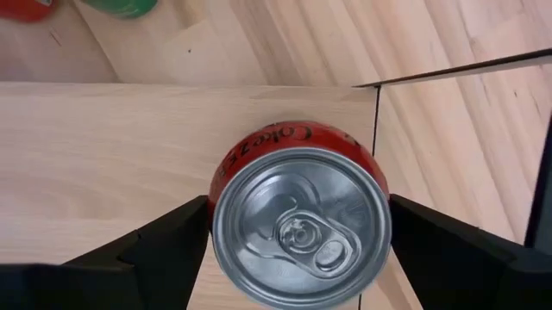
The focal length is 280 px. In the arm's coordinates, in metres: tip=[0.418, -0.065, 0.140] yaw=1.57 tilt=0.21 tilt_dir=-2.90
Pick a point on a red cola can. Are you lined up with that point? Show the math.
Red cola can: at (297, 225)
Where the gripper would land: (300, 204)
Gap right in the image ≈ -0.002 m
Gap up in the image ≈ -0.003 m
Image right, in the arm's axes = (cos(yaw), sin(yaw)) = (cos(1.57), sin(1.57)) = (0.001, 1.000)
Image up, in the arm's axes = (-sin(yaw), cos(yaw)) = (-1.000, 0.001)
Move = gap right × image right + gap up × image up = -0.002 × (0.001, 1.000) + (-0.003) × (-1.000, 0.001) = (0.003, -0.002) m
New position = tip + move = (0.418, -0.065) + (0.003, -0.002) = (0.421, -0.067) m
Length of the move = √(0.003² + (-0.002)²) = 0.004 m
Lined up (within 0.02 m)? 0.004 < 0.02, so yes
